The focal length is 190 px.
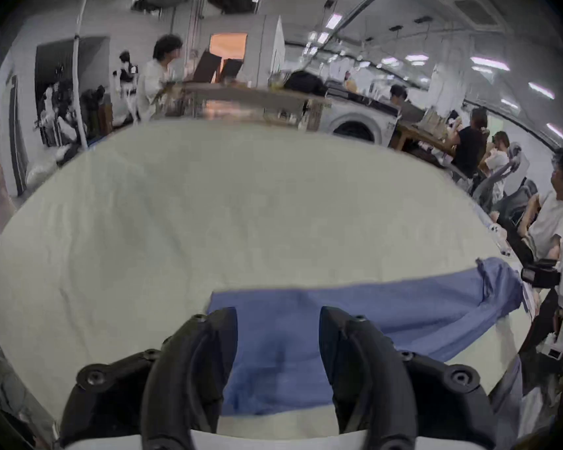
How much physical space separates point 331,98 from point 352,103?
15.2cm

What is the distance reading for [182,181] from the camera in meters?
0.34

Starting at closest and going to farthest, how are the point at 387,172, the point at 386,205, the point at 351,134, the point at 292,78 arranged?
the point at 386,205, the point at 387,172, the point at 292,78, the point at 351,134

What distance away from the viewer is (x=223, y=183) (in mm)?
362

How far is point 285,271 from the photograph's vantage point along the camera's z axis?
237 mm

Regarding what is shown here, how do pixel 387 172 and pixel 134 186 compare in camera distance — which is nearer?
pixel 134 186

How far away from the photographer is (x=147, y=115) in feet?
3.66

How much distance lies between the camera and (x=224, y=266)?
0.740 ft

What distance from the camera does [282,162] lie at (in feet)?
1.60

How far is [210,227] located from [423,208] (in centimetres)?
55.4

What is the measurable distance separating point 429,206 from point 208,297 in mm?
636

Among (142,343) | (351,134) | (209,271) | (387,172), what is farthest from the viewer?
(351,134)

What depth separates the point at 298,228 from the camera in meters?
0.30

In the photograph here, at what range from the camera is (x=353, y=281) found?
238 millimetres

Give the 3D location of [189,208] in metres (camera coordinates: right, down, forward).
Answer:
(-0.154, -0.028, 0.290)

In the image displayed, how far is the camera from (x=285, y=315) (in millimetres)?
191

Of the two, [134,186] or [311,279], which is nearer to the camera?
[311,279]

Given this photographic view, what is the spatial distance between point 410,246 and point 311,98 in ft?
3.15

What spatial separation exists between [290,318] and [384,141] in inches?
58.85

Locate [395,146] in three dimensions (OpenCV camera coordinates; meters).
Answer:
(0.948, -0.649, 1.288)

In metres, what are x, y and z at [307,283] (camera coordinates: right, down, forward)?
(0.032, 0.073, 0.228)

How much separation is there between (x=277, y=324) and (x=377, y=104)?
145.3 centimetres
